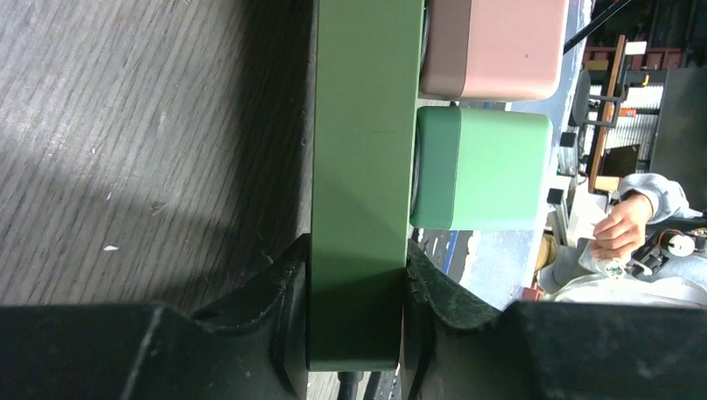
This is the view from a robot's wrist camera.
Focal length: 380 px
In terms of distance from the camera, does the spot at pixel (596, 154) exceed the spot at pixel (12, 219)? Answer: Yep.
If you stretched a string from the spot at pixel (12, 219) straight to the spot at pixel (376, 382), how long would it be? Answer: Roughly 8.4 inches.
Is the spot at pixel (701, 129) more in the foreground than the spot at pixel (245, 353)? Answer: Nope.
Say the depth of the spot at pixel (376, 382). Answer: Roughly 9.4 inches.
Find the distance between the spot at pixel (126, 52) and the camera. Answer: Roughly 3.6 inches.
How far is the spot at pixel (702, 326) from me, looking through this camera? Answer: Roughly 1.3 inches.
